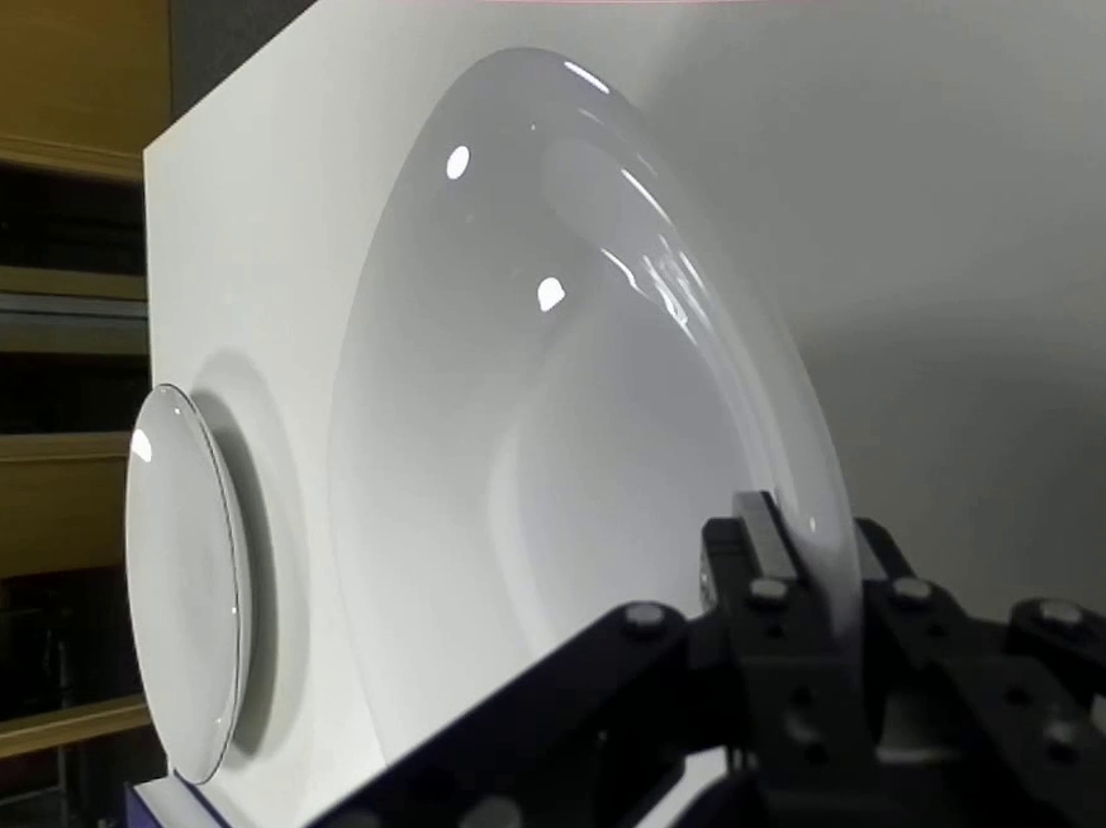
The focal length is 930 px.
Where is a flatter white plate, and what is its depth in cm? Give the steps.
Position in the image: (184, 520)
Edges: (168, 385), (208, 778)
Span in the image = √((208 − 168)² + (778 − 385)²) = 395 px
Real span ≈ 22.9 cm
Distance from the camera = focal length × real span ÷ span in the image = 930 × 22.9 ÷ 395 = 53.9 cm
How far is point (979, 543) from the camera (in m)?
0.194
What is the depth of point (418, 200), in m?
0.252
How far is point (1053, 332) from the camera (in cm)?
18.0
